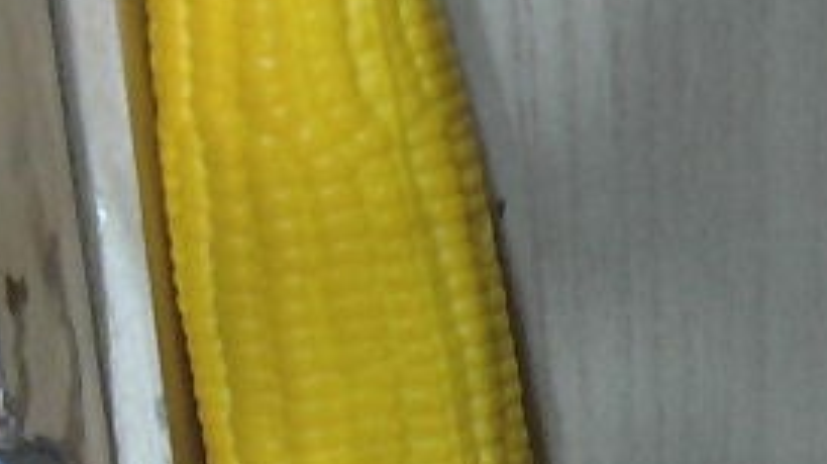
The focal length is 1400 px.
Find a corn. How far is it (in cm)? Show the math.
Location: (340, 295)
Edges: (177, 272), (490, 216)
Size in pixels = √((490 - 177)² + (272 - 216)²) = 318 px
Actual size ≈ 4.1 cm
Depth = focal length · actual size / size in pixels = 1400 · 4.1 / 318 = 18.1 cm
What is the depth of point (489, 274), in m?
0.19
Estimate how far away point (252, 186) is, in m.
0.17
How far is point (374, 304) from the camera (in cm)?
17.5
